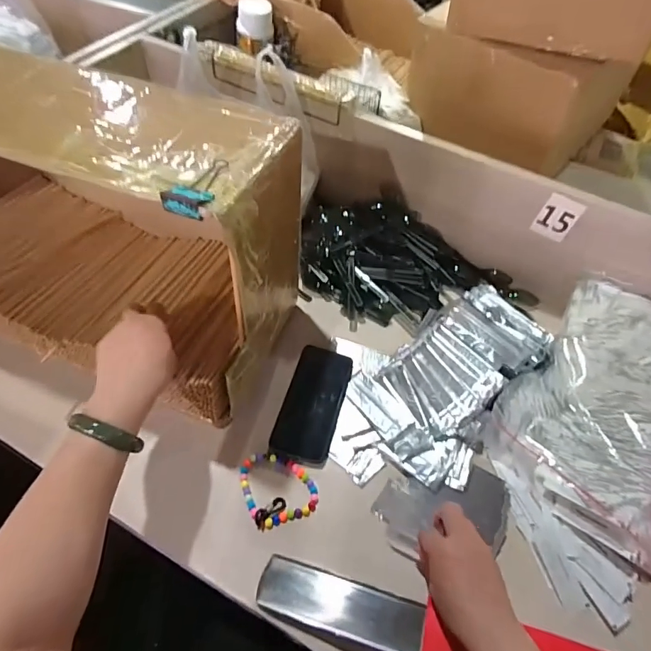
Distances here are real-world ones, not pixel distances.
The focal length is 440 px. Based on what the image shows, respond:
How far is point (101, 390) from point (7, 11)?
0.845 meters

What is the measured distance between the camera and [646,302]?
25.10 inches

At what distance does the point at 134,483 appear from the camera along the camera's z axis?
0.557m

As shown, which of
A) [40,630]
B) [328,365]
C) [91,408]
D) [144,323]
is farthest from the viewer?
[328,365]

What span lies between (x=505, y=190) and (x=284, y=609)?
63.2cm

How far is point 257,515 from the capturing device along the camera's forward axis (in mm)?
536

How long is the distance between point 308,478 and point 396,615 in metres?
0.179

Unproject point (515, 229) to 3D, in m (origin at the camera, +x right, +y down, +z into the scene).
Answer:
(0.294, -0.149, 0.678)

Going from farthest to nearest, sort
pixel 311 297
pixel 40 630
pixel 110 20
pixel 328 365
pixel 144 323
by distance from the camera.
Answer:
pixel 110 20 → pixel 311 297 → pixel 328 365 → pixel 144 323 → pixel 40 630

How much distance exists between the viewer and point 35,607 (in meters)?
0.320

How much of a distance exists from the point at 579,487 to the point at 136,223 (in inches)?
28.91

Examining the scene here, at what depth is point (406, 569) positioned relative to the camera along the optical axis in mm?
504

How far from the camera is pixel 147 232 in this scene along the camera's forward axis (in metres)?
0.715

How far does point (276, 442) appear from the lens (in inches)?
23.29

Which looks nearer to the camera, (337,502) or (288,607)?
(288,607)

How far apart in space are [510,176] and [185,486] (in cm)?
62.7

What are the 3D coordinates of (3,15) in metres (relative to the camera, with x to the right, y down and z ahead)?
(-0.602, -0.579, 0.819)

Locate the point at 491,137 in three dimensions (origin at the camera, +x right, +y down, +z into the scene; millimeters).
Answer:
(310, -353, 821)

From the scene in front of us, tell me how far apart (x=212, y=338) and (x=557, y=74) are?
671 millimetres

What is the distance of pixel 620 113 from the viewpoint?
143.6 centimetres

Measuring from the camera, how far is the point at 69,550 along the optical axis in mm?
352

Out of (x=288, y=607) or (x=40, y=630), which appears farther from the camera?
(x=288, y=607)

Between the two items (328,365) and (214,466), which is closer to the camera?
(214,466)
